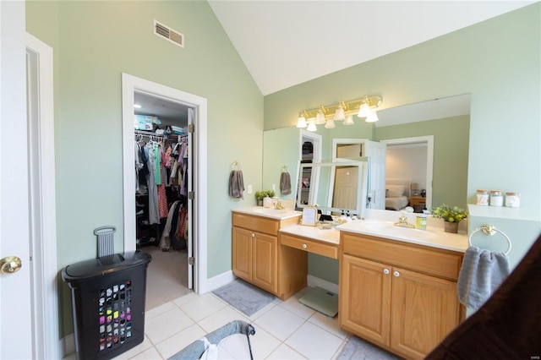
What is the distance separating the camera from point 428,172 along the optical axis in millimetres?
1919

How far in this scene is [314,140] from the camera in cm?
267

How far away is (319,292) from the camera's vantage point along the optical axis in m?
2.49

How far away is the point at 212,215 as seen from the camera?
2596 millimetres

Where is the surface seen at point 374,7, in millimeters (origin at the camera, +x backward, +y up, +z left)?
(-1848, 1477, -892)

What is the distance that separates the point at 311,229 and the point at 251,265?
34.6 inches

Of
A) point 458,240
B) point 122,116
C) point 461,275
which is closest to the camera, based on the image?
point 461,275

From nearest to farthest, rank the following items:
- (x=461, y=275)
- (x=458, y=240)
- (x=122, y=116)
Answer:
(x=461, y=275), (x=458, y=240), (x=122, y=116)

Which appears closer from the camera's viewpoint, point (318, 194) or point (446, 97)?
point (446, 97)

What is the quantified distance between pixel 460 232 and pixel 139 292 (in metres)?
2.59

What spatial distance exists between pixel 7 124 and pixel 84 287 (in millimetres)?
1250

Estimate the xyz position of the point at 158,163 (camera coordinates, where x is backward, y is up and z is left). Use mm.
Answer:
(-3746, 285, 1940)

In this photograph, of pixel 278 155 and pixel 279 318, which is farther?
pixel 278 155

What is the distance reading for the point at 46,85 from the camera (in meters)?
1.47

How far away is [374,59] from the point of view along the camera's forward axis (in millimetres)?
2129

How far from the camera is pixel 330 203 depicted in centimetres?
250

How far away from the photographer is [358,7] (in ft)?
6.23

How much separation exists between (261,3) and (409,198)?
2.43 m

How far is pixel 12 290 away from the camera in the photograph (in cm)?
72

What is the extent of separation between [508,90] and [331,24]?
4.95ft

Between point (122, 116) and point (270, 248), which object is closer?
point (122, 116)

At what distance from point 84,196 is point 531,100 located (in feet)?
10.9

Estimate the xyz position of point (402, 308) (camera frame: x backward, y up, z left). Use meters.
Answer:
(-1.55, -0.92, -0.95)
